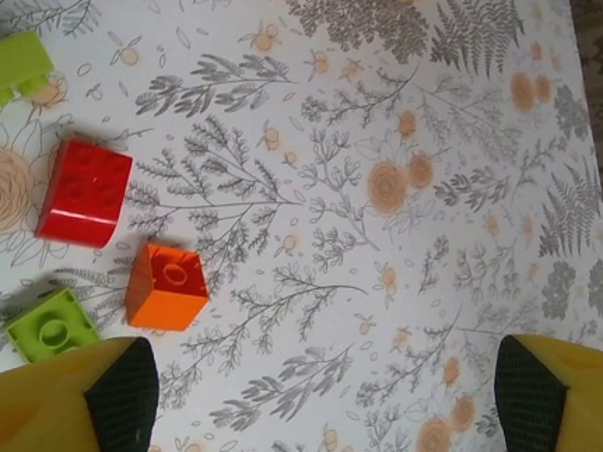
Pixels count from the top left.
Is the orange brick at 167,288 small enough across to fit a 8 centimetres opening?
Yes.
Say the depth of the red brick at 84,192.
About 25.6 centimetres.
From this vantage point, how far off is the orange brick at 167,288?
About 26.9 centimetres.
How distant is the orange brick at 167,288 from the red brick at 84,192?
About 6.1 centimetres.
